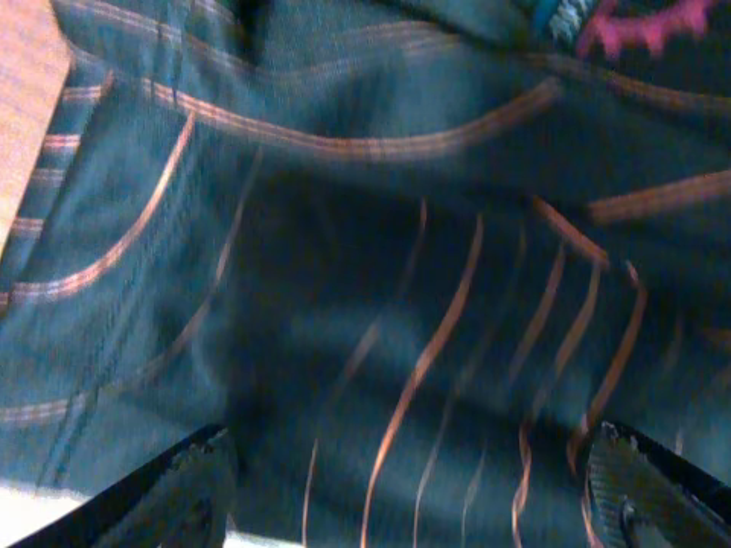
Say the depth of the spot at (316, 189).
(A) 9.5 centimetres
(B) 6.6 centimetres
(A)
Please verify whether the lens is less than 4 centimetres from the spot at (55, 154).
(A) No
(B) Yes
(A)
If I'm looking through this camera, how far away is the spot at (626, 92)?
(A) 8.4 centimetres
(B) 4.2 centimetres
(A)
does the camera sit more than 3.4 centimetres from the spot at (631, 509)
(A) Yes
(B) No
(A)
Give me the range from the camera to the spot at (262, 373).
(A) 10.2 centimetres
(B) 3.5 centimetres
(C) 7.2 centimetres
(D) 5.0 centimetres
(A)
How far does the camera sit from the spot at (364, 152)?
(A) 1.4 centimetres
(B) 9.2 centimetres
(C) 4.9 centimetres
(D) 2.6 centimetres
(B)
